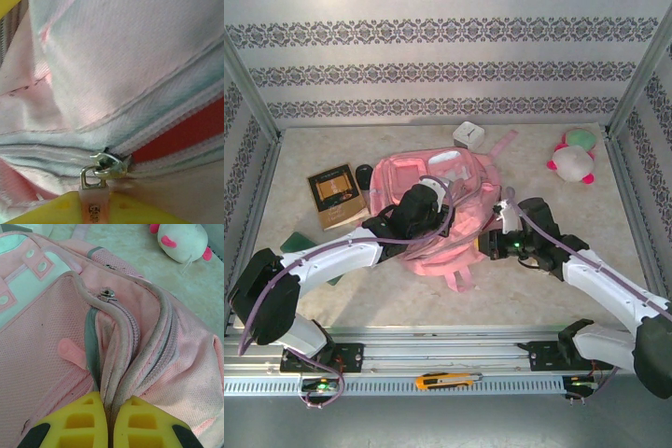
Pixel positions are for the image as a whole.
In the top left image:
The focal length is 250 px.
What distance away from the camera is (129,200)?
8.3 cm

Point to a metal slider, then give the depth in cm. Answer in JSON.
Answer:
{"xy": [106, 166], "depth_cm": 8.7}

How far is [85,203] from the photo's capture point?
0.08m

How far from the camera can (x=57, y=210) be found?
75 millimetres

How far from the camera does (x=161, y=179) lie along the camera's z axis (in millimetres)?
92

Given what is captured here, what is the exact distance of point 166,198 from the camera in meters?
0.09
